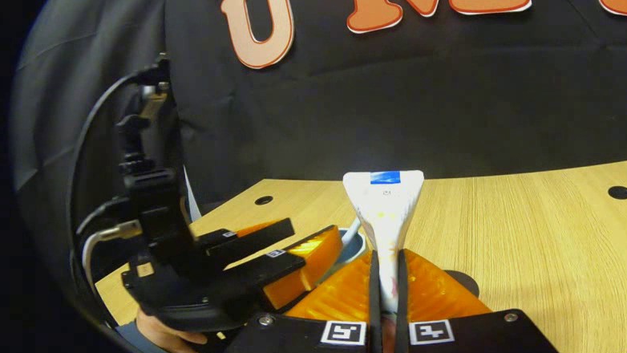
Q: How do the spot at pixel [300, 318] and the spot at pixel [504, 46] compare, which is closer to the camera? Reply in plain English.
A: It's the spot at pixel [300, 318].
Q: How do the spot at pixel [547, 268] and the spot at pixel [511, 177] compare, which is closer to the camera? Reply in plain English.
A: It's the spot at pixel [547, 268].
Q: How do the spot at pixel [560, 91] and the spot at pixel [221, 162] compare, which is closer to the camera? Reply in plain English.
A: It's the spot at pixel [560, 91].
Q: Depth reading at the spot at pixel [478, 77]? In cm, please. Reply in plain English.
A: 33.5 cm from the camera.
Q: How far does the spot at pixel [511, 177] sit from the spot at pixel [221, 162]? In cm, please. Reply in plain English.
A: About 82.9 cm, straight-line.
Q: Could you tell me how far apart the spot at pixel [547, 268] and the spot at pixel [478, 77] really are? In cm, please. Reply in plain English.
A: My estimate is 36.1 cm.
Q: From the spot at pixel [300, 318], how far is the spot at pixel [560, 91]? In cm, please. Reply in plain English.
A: I get 49.3 cm.
